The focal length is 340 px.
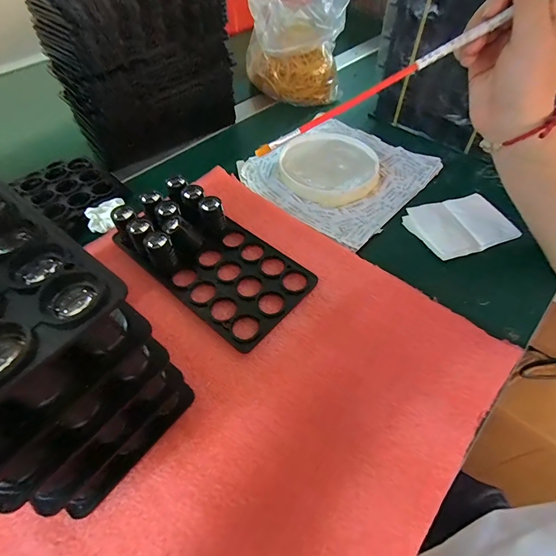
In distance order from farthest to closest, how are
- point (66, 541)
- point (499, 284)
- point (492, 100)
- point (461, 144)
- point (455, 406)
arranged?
point (461, 144), point (499, 284), point (492, 100), point (455, 406), point (66, 541)

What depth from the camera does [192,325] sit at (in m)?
0.295

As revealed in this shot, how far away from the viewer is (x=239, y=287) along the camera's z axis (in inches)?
12.39

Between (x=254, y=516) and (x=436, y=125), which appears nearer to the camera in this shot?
(x=254, y=516)

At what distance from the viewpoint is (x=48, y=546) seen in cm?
20.4

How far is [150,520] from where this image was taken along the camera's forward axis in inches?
8.31

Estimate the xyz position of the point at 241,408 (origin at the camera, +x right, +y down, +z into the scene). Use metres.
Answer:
(-0.027, 0.097, 0.253)

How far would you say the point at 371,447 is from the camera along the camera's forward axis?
0.234 m

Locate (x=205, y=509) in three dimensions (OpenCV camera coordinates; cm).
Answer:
(-4.6, 14.6, 21.5)

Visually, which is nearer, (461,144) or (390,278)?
(390,278)

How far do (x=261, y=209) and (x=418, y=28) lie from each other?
0.927 feet

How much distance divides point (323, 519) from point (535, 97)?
338 mm

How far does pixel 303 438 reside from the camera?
0.788 feet

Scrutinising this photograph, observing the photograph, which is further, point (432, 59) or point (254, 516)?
point (432, 59)

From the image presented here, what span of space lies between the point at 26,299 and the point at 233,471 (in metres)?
0.166

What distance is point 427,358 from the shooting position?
27.0 centimetres

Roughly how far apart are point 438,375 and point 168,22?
0.448m

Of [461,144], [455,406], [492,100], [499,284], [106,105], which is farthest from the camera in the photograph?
[461,144]

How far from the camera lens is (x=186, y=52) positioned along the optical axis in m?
0.406

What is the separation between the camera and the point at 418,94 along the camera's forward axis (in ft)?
1.423

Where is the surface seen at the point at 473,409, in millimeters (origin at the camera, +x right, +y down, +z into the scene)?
(140, 95, 245)

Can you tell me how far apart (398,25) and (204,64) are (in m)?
0.240

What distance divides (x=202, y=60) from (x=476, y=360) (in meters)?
0.444
